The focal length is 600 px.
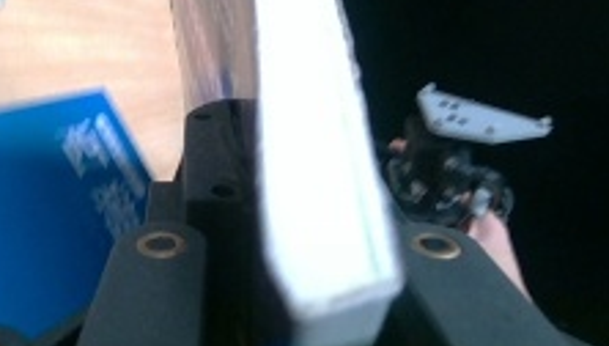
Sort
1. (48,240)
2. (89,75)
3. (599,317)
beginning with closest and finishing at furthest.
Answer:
(48,240), (89,75), (599,317)

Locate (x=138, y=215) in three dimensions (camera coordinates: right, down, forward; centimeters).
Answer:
(-8.1, 2.1, 28.3)

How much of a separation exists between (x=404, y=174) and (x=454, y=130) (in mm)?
49

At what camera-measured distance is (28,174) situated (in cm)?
23.5

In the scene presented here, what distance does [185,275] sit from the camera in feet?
0.224

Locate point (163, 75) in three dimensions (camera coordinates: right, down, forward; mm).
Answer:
(-111, -76, 453)

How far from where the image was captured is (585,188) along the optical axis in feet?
3.986

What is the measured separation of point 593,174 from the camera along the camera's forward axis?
1.203 m

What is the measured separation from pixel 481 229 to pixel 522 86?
86.9cm

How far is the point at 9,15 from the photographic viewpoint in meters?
0.332

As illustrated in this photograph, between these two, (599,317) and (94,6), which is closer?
(94,6)

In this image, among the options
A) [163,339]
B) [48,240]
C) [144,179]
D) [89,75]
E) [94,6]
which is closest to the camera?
[163,339]

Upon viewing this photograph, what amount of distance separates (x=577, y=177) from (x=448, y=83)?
0.286 m

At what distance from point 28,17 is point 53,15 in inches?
0.97

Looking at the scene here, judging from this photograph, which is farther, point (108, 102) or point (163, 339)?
point (108, 102)

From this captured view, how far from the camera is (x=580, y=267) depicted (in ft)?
4.139

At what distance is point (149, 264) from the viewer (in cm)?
7.0

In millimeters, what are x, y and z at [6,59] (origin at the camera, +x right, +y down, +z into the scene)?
(-170, -64, 314)

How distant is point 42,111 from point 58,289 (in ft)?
0.280

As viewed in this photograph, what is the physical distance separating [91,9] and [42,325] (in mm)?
273

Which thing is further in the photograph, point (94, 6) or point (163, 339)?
point (94, 6)

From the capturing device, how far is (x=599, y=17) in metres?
1.118

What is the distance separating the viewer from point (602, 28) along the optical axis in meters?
1.123
